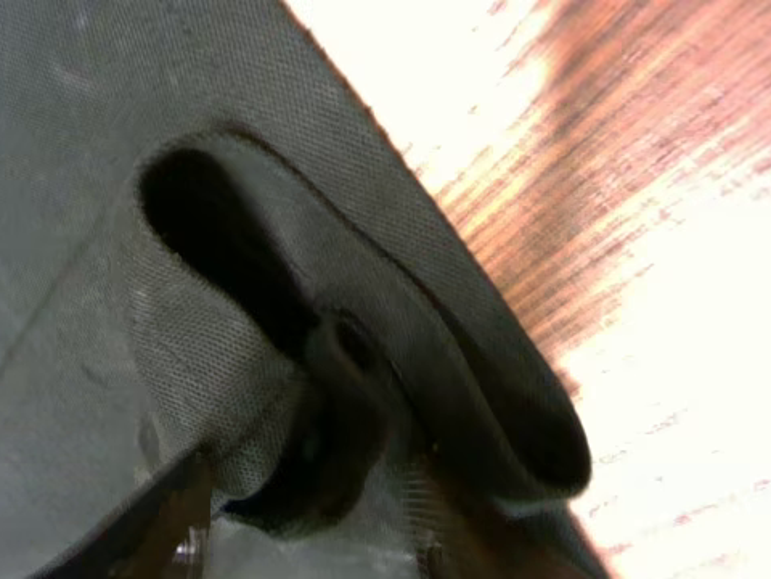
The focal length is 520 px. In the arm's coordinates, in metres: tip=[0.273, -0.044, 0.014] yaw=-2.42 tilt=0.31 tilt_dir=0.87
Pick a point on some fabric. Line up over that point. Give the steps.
Fabric: pixel (21, 344)
Spot straight below the gripper: (322, 443)
Error right in the picture ~ -0.091 m
Error up in the picture ~ -0.005 m, ignoring height (the point only appears above the landing spot because of the viewpoint)
Picture right, in the arm's axes = (cos(yaw), sin(yaw)) = (cos(-2.42), sin(-2.42)) = (-0.751, -0.661)
Picture up, in the arm's axes = (-sin(yaw), cos(yaw)) = (0.661, -0.751)
Move = error right * picture right + error up * picture up = -0.091 * (-0.751, -0.661) + (-0.005) * (0.661, -0.751) = (0.065, 0.064) m
Goal = tip + move = (0.273, -0.044) + (0.065, 0.064) = (0.338, 0.020) m
Length of the move = sqrt(0.065**2 + 0.064**2) = 0.091 m
Lined up to begin with (within 0.02 m)? 0.091 >= 0.02, so no
